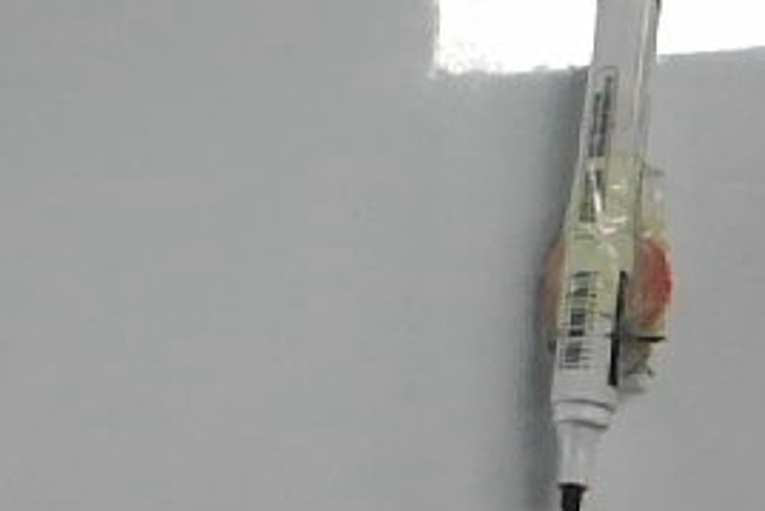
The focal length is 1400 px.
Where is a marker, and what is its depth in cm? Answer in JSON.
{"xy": [612, 129], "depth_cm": 33.6}
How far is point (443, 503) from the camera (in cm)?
33.5
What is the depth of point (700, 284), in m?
0.348
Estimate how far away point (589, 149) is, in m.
0.340
